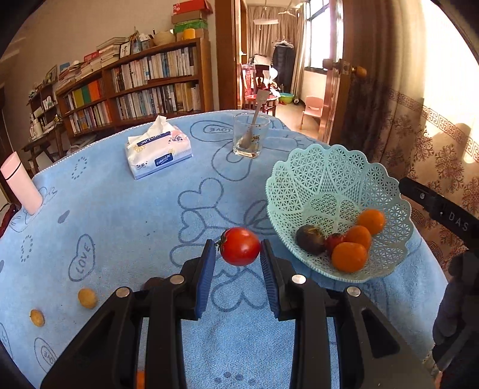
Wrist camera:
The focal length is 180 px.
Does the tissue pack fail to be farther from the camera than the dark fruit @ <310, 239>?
no
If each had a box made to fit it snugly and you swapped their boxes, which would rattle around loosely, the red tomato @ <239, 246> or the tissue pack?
the red tomato
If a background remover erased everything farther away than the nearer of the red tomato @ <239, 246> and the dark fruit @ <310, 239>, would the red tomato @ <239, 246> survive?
yes
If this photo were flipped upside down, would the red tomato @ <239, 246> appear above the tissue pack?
yes
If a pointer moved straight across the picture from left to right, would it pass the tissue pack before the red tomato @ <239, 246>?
yes
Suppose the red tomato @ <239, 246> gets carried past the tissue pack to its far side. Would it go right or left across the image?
left
